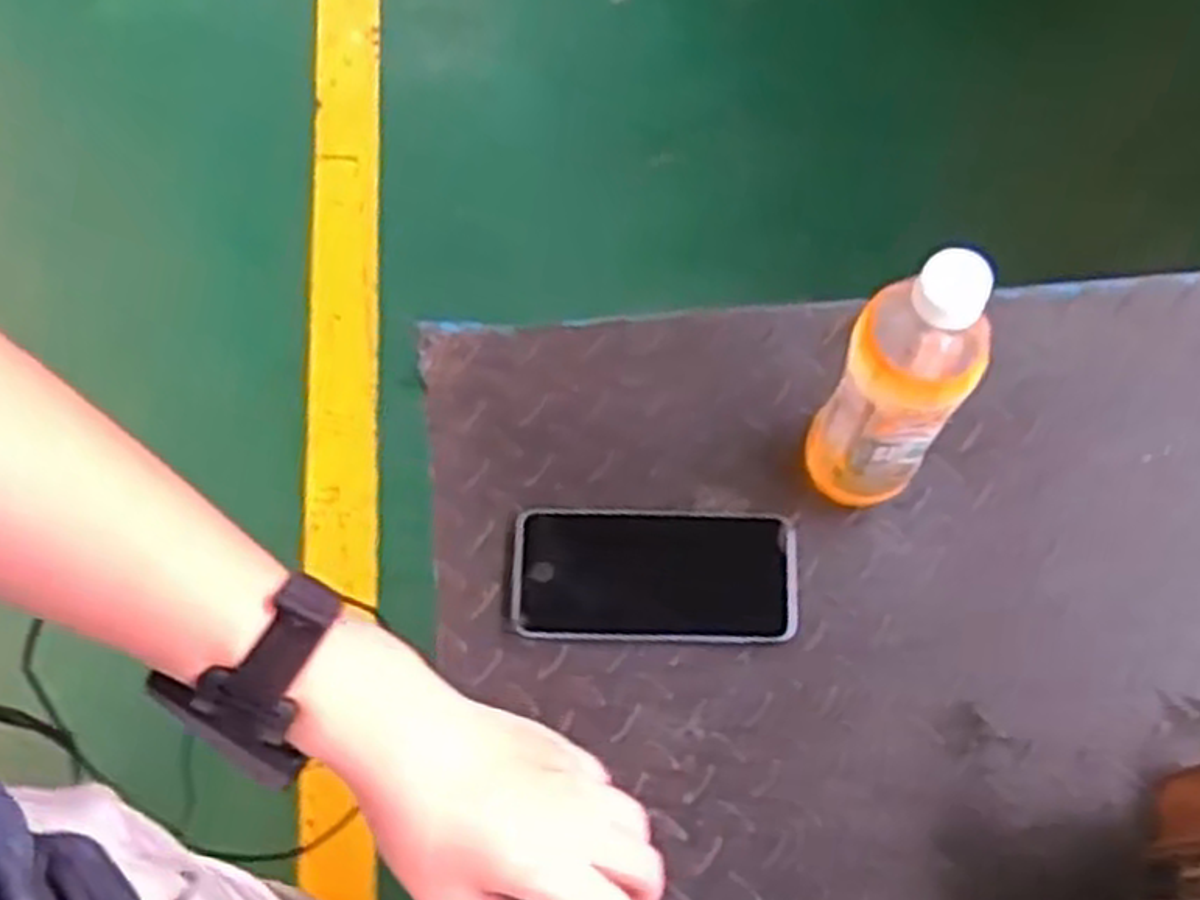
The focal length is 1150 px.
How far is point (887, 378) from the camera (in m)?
0.581
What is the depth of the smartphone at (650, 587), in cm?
68.4
